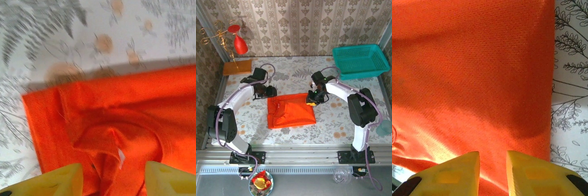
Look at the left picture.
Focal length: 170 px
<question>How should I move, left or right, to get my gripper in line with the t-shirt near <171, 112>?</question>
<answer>Right</answer>
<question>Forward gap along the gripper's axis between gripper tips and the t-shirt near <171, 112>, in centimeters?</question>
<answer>10.6 centimeters</answer>
